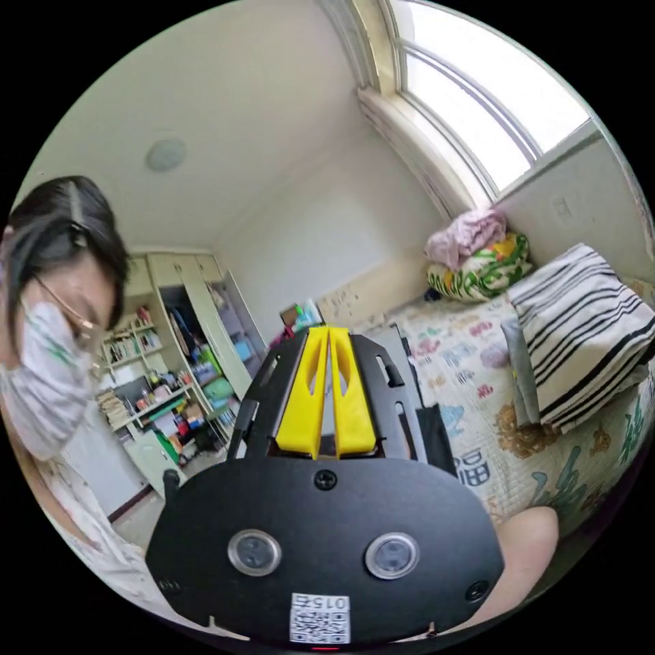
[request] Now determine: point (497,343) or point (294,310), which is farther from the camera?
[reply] point (294,310)
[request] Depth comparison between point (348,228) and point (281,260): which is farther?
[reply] point (281,260)
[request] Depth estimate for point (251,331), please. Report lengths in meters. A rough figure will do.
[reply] around 4.3 m
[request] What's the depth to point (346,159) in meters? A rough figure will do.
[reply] around 2.9 m
